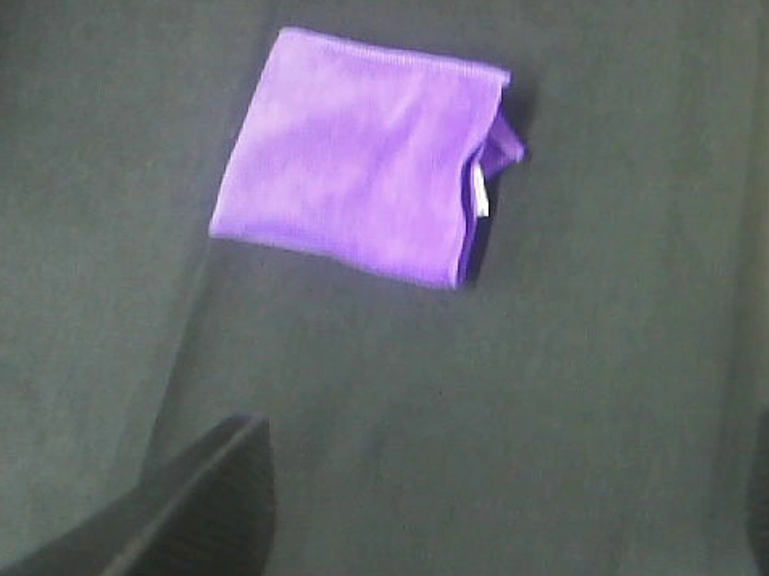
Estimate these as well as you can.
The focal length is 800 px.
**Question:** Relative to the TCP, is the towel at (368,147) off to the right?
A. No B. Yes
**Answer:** A

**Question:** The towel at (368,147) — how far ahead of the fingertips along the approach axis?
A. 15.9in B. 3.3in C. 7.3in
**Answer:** A

